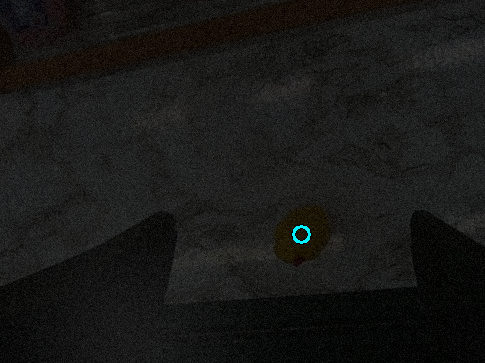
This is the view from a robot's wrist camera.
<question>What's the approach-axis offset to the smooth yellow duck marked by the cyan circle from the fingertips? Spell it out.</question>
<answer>three inches</answer>
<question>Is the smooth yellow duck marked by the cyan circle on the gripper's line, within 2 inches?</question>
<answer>no</answer>
